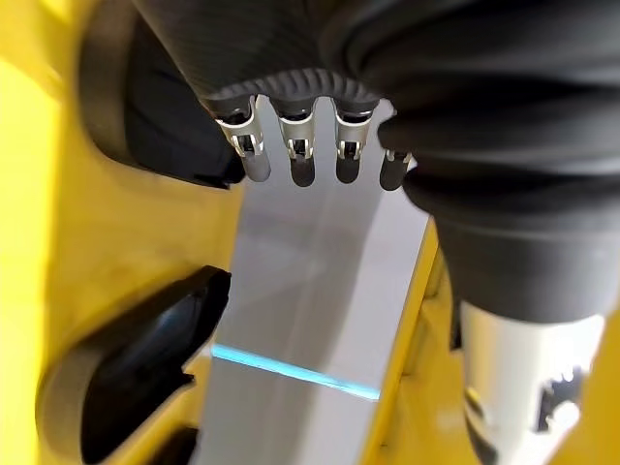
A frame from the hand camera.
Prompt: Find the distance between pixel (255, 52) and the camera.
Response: 7.6 centimeters.

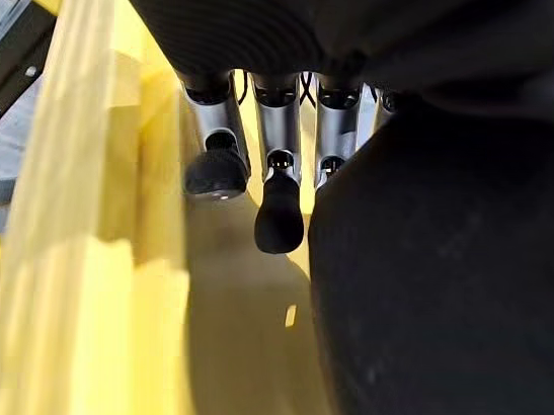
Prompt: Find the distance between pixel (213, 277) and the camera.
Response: 11.0 centimeters.

